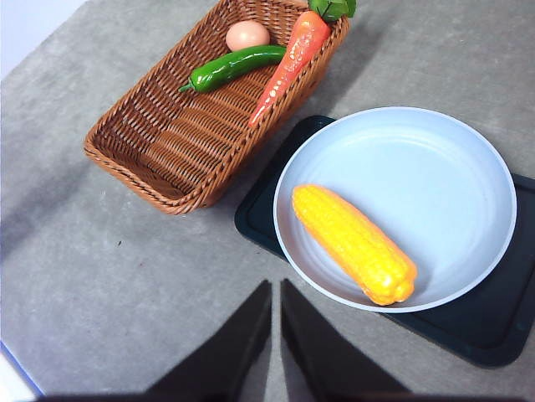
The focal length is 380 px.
| Euclidean distance the corn at pixel (354, 243) to the black tray at pixel (501, 327) | 12.1 centimetres |
| length (the corn) | 13.6 centimetres |
| the corn width estimate | 4.4 centimetres |
| the green pepper est. width | 3.2 centimetres |
| the plate depth value | 33.6 centimetres |
